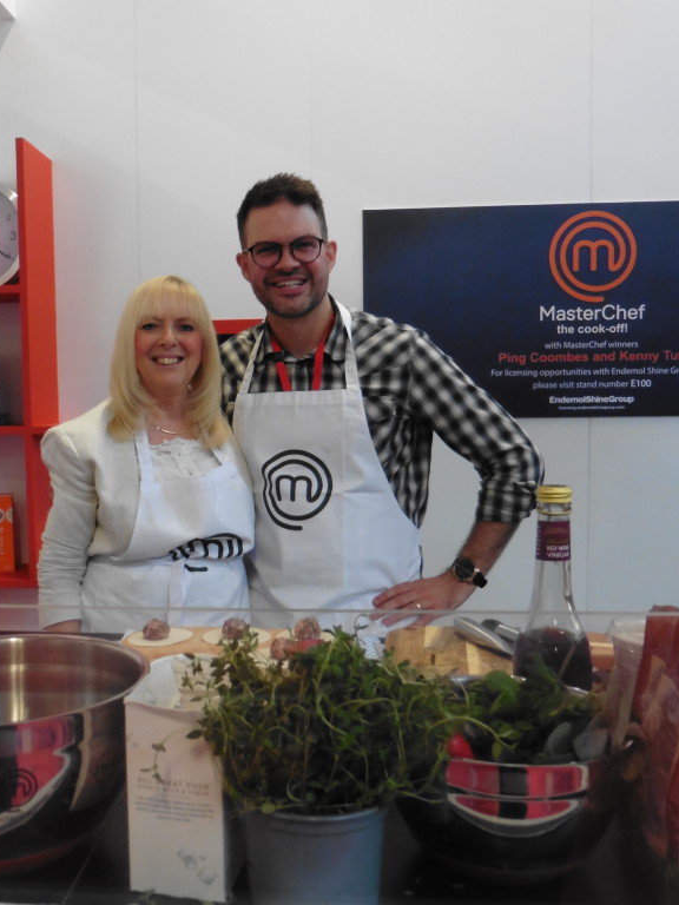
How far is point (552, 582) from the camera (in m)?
0.702
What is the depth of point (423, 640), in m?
0.667
